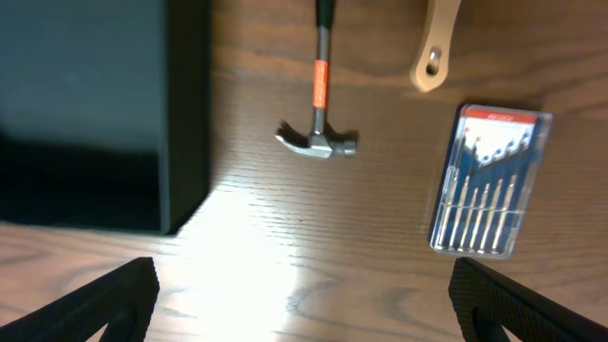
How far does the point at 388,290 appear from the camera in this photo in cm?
30.1

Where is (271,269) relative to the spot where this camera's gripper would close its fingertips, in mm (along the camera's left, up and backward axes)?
(29, -61, -202)

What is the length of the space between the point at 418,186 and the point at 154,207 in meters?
0.223

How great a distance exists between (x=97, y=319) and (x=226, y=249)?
0.227 meters

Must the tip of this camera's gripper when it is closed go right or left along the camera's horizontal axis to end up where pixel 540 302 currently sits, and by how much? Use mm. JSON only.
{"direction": "right", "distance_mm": 51}

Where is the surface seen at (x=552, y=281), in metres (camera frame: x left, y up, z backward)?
(-0.245, -0.109, -0.298)

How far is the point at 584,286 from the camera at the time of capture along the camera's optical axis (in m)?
0.298

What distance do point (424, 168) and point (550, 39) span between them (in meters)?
0.139

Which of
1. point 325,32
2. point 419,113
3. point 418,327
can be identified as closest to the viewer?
point 325,32

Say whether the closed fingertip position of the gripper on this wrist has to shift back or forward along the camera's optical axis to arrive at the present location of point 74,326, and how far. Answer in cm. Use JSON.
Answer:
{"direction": "back", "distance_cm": 3.1}

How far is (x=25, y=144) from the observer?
268mm

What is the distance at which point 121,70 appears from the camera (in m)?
0.251

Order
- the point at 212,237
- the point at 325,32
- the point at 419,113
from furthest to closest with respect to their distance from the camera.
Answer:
the point at 212,237 → the point at 419,113 → the point at 325,32

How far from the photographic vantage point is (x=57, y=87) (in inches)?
10.04

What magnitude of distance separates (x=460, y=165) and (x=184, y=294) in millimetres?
285

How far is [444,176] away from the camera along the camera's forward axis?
26.9 centimetres

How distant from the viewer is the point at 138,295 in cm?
8.6

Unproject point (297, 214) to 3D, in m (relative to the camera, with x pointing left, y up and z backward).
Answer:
(0.003, -0.041, -0.282)

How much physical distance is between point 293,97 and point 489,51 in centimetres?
16.2

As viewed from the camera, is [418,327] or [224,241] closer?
[224,241]

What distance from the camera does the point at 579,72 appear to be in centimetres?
24.8

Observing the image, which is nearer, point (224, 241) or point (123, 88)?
point (123, 88)

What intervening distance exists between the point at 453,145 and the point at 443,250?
0.097m

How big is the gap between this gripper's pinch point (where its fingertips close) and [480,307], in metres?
0.050

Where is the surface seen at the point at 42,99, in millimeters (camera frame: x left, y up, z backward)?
(219, 59, -258)

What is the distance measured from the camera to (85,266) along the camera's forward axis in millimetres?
298

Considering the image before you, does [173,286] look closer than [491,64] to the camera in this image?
No
